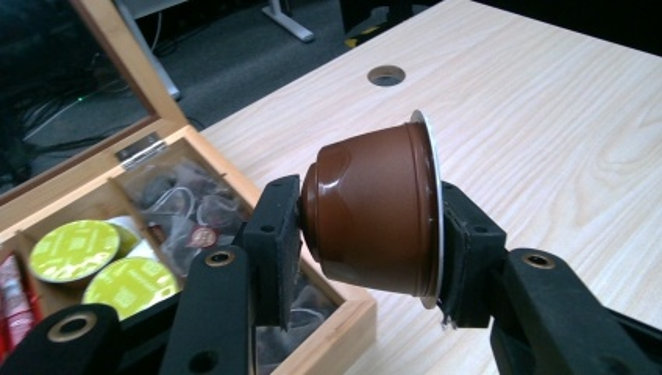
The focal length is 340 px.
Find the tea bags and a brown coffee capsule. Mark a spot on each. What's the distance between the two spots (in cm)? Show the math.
Tea bags: at (183, 207), depth ≈ 26.3 cm
Brown coffee capsule: at (375, 207), depth ≈ 8.4 cm
Offset across the image ≈ 12.6 cm
Depth offset = 26.3 - 8.4 = 17.9 cm
Total distance = sqrt(offset across the image^2 + depth offset^2) = sqrt(12.6^2 + 17.9^2) = 21.9 cm
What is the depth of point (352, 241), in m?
0.086
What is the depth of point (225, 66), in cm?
179.4
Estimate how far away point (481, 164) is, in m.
0.339
